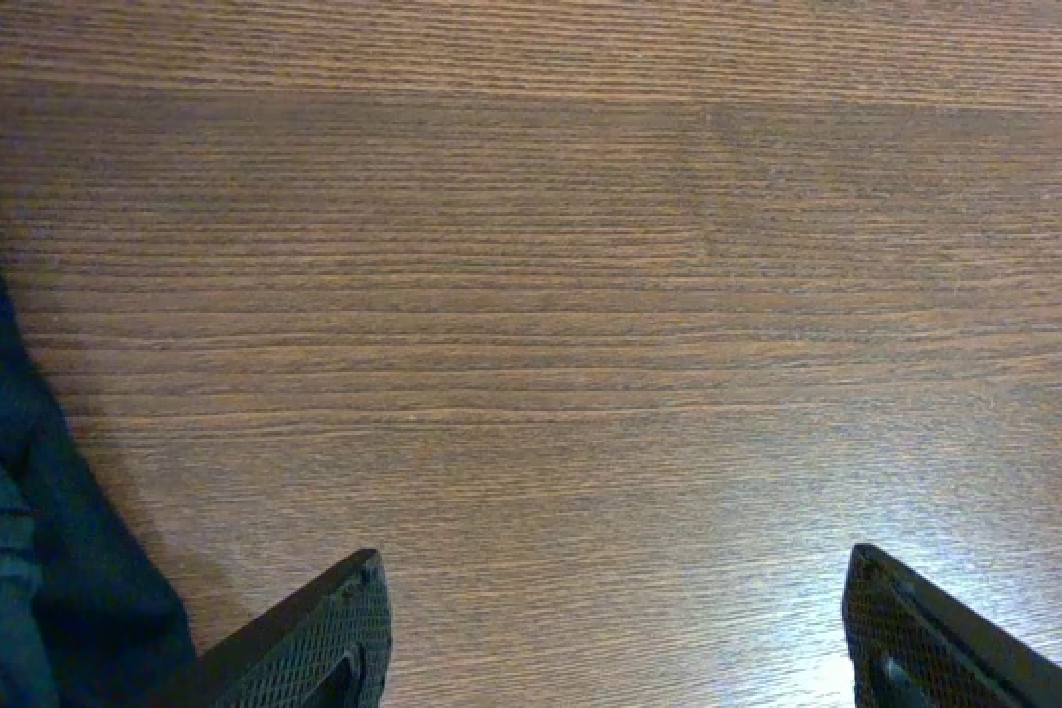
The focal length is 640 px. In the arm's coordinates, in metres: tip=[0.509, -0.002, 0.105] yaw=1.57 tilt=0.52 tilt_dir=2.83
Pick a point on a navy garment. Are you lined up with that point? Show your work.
Navy garment: pixel (48, 571)
Spot straight below the gripper: (559, 470)
Error right in the image ≈ -0.138 m
Error up in the image ≈ -0.024 m
Image right, in the arm's axes = (cos(yaw), sin(yaw)) = (cos(1.57), sin(1.57)) = (0.001, 1.000)
Image up, in the arm's axes = (-sin(yaw), cos(yaw)) = (-1.000, 0.001)
Move = error right × image right + error up × image up = -0.138 × (0.001, 1.000) + (-0.024) × (-1.000, 0.001) = (0.024, -0.138) m
Goal = tip + move = (0.509, -0.002) + (0.024, -0.138) = (0.533, -0.140) m
Length of the move = √(0.024² + (-0.138)²) = 0.140 m
Lined up (within 0.02 m)? 0.140 ≥ 0.02, so no
